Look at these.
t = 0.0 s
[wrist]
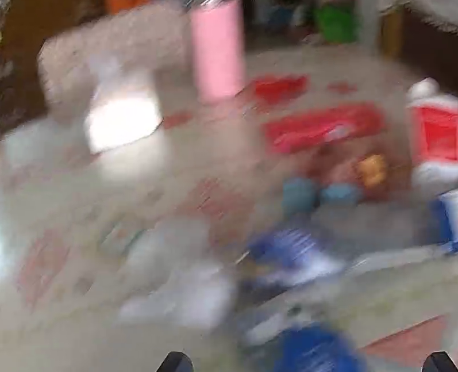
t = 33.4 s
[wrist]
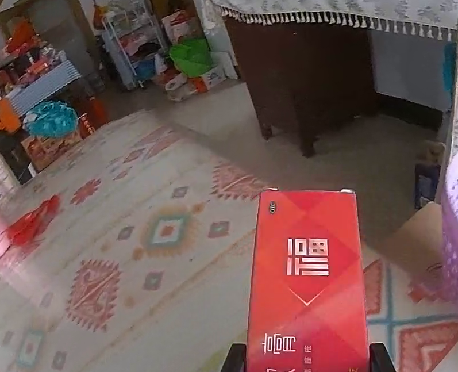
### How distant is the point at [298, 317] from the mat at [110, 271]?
26.2 cm.

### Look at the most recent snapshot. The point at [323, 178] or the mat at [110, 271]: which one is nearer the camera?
The mat at [110, 271].

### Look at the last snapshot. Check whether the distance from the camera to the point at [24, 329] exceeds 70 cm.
No.

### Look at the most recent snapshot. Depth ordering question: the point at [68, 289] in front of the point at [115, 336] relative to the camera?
No.

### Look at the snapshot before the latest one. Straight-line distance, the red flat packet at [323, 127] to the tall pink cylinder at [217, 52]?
20.3 cm.

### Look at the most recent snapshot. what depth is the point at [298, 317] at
10.5 cm.

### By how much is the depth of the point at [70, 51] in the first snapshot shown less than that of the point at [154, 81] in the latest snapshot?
280.4 cm.

